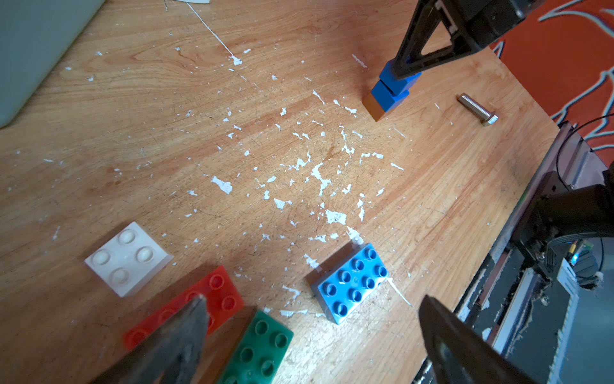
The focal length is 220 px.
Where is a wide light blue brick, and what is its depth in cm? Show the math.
Location: (344, 287)
Edge pixels: (321, 307), (381, 260)
Size in pixels = √((381 − 321)² + (307 − 260)²) = 76 px
Physical size ≈ 6.5 cm
Depth = focal length × physical size ÷ size in pixels = 220 × 6.5 ÷ 76 = 18.8 cm
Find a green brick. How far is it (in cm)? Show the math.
Location: (252, 365)
Edge pixels: (237, 346), (278, 368)
Size in pixels = √((278 − 237)² + (368 − 346)²) = 47 px
Physical size ≈ 3.1 cm
Depth = focal length × physical size ÷ size in pixels = 220 × 3.1 ÷ 47 = 14.5 cm
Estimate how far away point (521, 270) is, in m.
0.279
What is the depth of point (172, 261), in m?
0.163
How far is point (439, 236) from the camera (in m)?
0.252
